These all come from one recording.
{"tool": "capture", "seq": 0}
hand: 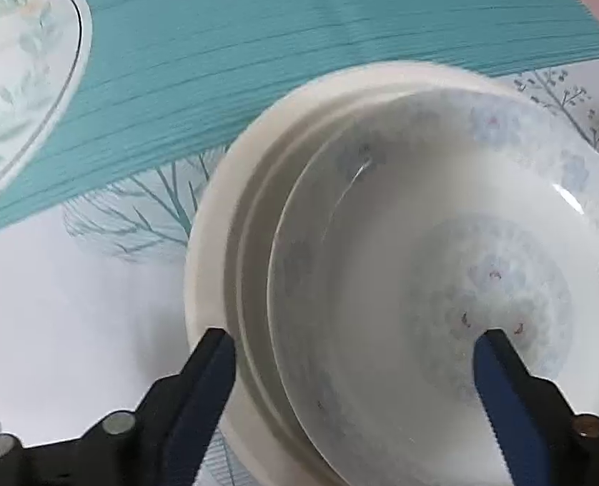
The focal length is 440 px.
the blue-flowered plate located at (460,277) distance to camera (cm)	17.2
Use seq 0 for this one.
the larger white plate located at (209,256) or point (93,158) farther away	point (93,158)
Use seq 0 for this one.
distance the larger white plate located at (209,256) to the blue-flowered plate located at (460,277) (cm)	10.0
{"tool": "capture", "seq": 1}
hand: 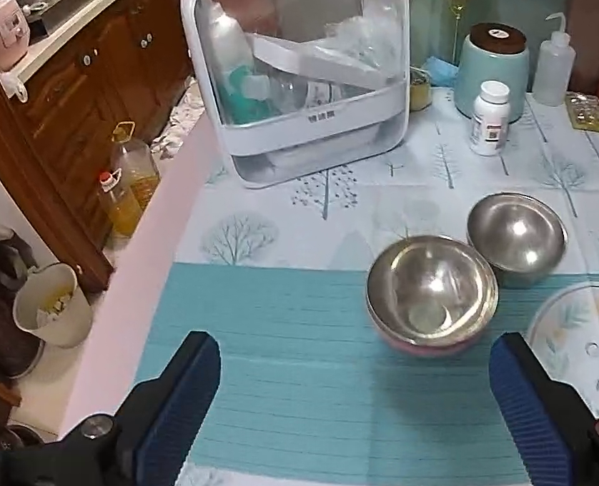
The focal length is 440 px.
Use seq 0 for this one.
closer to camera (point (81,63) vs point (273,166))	point (273,166)
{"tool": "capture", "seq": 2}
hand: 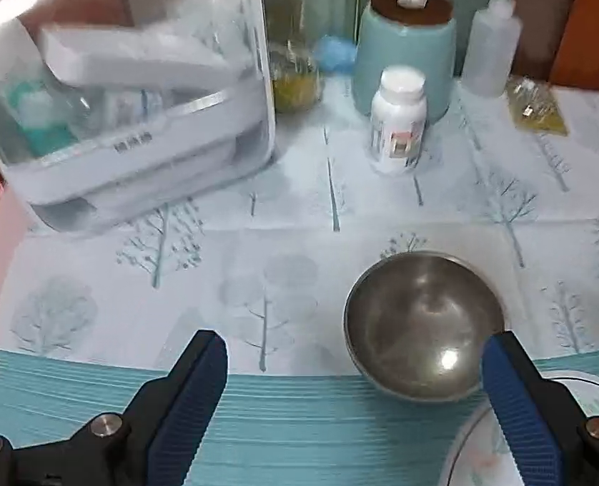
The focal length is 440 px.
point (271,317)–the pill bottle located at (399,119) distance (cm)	20.2
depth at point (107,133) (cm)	30.8
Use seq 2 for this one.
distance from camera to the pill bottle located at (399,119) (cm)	37.1
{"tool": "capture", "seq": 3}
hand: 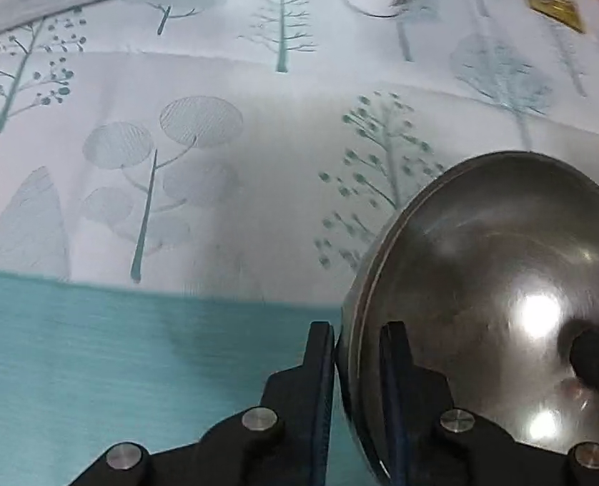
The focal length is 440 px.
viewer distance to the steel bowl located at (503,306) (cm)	13.2
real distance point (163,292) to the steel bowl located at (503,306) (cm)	13.7
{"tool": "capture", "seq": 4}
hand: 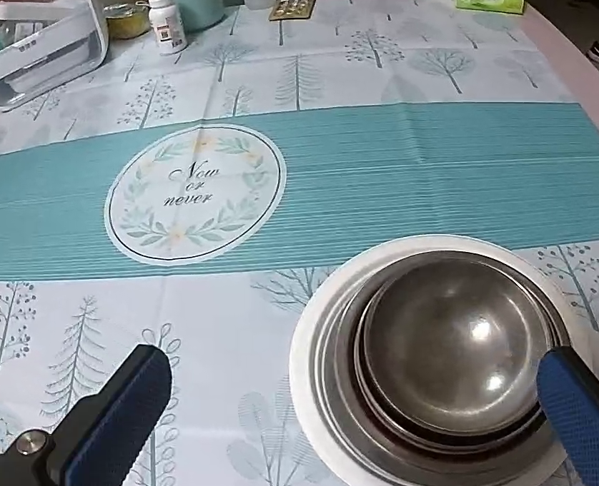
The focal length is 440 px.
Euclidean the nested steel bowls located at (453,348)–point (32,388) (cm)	35.2
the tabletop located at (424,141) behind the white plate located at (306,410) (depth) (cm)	17.9
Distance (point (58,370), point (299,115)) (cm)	38.9
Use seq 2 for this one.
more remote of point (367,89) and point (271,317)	point (367,89)
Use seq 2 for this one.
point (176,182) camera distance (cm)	39.8
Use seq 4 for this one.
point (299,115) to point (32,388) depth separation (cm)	18.6
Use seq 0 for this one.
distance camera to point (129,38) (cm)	21.2
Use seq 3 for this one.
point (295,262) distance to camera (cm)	20.2
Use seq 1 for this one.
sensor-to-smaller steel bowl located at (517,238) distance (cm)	44.1
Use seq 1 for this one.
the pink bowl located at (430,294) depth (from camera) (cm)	41.1
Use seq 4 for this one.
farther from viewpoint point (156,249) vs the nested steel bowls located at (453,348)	point (156,249)
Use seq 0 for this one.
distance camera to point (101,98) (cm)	19.7
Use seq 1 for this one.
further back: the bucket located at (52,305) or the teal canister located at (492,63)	bucket
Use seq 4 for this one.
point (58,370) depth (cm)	34.0
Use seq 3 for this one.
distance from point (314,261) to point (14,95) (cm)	19.5
